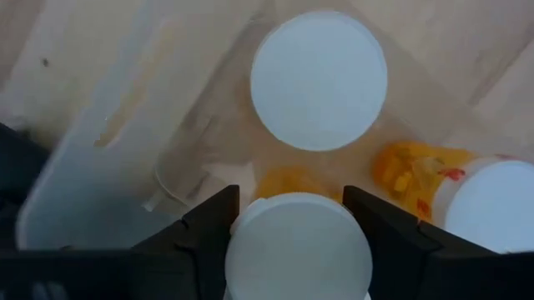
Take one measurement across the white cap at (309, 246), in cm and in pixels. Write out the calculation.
Real span ≈ 4.0 cm
Opposite edges: (228, 246), (369, 246)
Span in pixels = 369 - 228 = 141 px
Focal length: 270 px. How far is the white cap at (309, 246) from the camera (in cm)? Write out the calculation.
Depth = focal length * real span / span in pixels = 270 * 4.0 / 141 = 7.7 cm
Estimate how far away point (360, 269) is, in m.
0.08
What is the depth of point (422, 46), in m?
0.15
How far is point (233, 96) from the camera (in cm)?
15.6
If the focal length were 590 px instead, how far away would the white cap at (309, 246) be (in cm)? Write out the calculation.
Depth = focal length * real span / span in pixels = 590 * 4.0 / 141 = 16.7 cm
